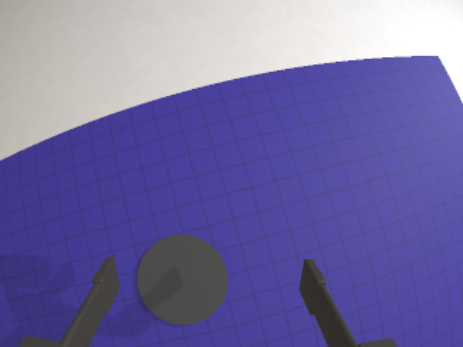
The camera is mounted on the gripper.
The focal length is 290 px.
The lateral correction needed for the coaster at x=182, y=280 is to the left.
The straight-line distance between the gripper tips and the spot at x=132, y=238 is 6.1 inches.
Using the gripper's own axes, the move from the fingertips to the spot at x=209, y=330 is 0.0 inches right, 4.6 inches down and 3.4 inches forward.
